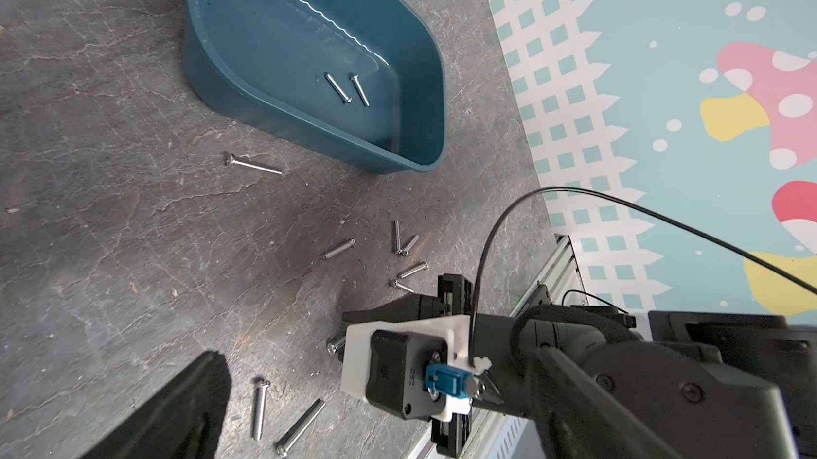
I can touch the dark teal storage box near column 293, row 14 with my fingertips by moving 0.074 meters left, 0.085 meters up and 0.276 meters forward.
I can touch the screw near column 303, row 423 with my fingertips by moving 0.051 meters left, 0.162 meters down and 0.076 meters forward.
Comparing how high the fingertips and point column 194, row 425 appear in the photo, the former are higher.
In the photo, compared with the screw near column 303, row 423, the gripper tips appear higher.
